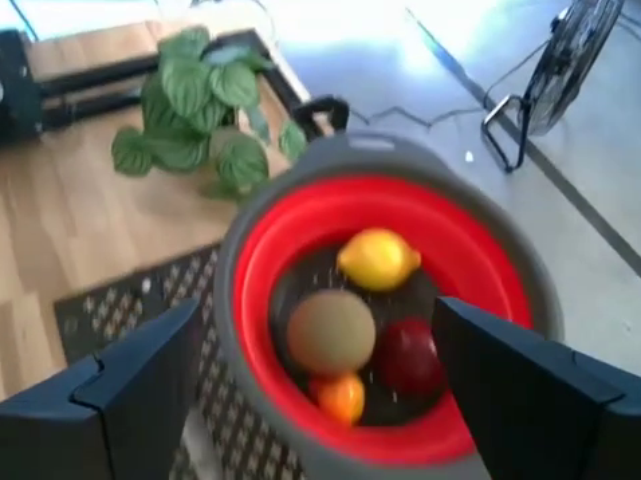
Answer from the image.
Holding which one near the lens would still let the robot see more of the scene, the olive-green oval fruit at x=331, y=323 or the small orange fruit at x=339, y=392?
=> the small orange fruit
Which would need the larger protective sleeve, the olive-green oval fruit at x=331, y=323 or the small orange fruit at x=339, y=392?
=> the olive-green oval fruit
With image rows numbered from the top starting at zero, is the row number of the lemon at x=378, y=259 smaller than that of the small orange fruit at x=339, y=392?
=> yes
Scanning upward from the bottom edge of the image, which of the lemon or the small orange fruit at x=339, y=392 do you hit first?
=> the small orange fruit
